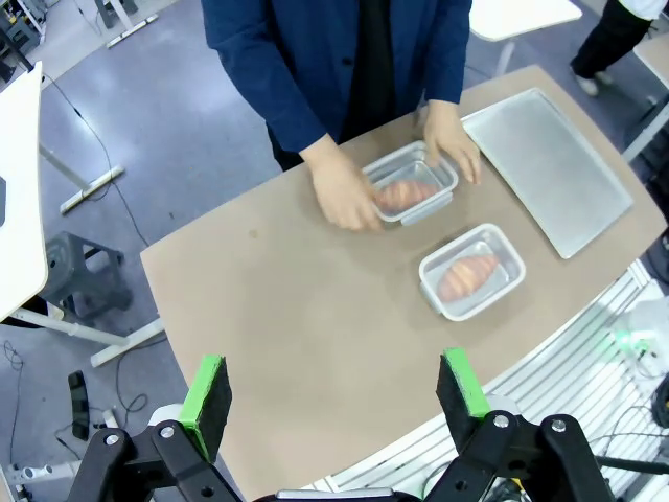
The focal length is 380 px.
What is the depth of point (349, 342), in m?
0.698
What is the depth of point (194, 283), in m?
0.757
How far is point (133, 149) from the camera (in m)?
2.015
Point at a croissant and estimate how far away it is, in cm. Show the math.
Position in the image: (467, 274)
Opposite edges: (455, 261), (477, 288)
Span in the image = sqrt((477 - 455)^2 + (288 - 261)^2) = 35 px
Real span: about 6.7 cm
Distance = focal length * real span / span in the image = 380 * 6.7 / 35 = 72.7 cm
